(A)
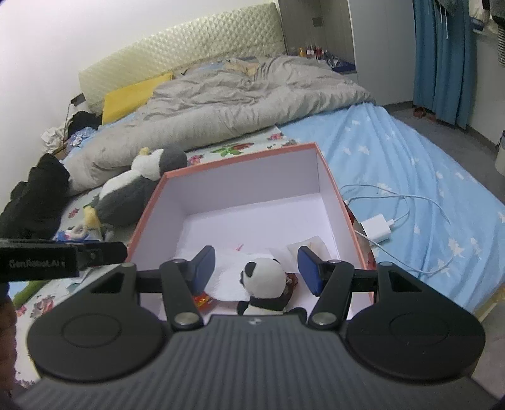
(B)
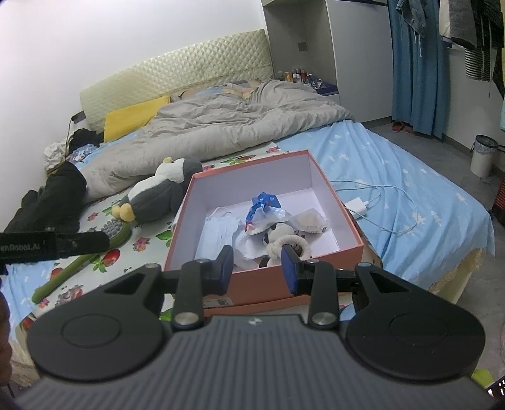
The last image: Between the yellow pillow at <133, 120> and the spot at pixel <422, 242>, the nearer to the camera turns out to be the spot at pixel <422, 242>.
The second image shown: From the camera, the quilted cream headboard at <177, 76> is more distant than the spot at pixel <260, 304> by 143 cm.
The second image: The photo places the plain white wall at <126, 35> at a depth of 150 cm.
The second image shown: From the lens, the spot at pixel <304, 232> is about 46 cm away.
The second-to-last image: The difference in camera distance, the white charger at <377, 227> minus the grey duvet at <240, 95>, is -52 cm.
